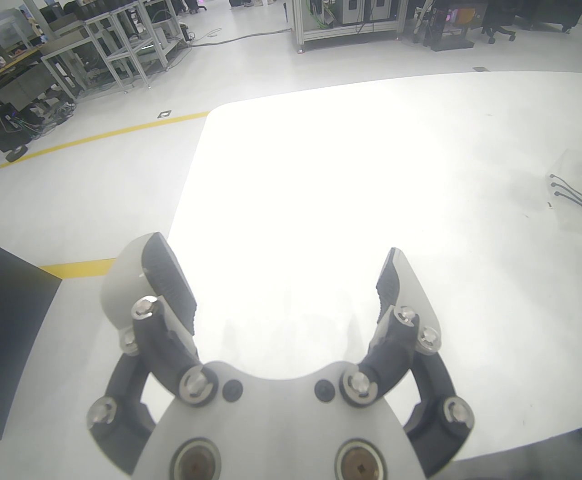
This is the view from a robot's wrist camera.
farther target (the point at (157, 135), the point at (386, 30)) ... point at (386, 30)
spatial distance the point at (157, 135) to the point at (292, 377) (cm) ... 224
the point at (474, 63) depth from viewpoint (cm) ... 185
the point at (194, 90) z-depth (cm) ... 228
the point at (292, 377) z-depth (cm) ... 18
the point at (250, 38) camera range (cm) ... 313
dist the point at (70, 176) to the point at (474, 63) (cm) ... 377
the point at (70, 176) distance to camera (cm) ... 172
